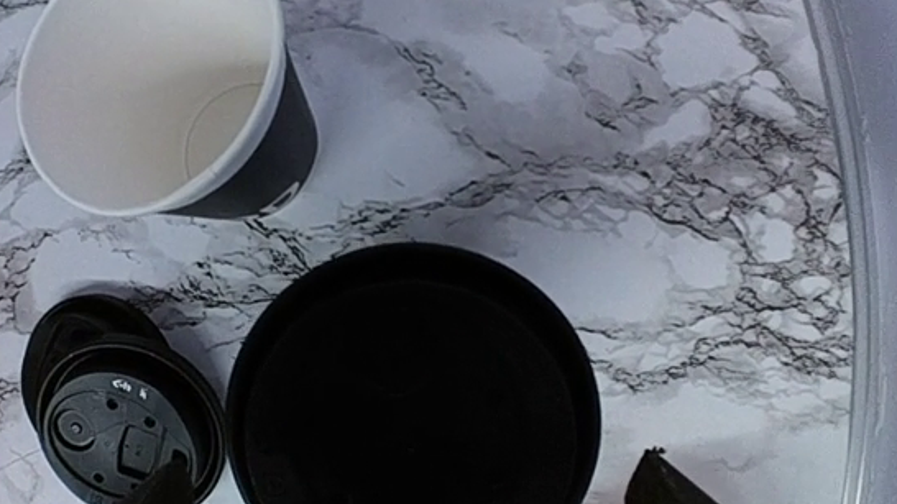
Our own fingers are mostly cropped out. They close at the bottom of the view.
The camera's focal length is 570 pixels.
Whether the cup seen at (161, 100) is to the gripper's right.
no
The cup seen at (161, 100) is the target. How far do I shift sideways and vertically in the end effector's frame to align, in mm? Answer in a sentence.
Aligning the claw with the cup seen at (161, 100) in the gripper's own frame takes 100 millimeters to the left and 34 millimeters up.
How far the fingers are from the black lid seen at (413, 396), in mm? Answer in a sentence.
The straight-line distance between the gripper tips and the black lid seen at (413, 396) is 24 millimeters.
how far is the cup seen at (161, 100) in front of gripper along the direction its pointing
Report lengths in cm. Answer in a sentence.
Counting only the direction the gripper points, the cup seen at (161, 100) is ahead of the jaw tips by 15.2 centimeters.
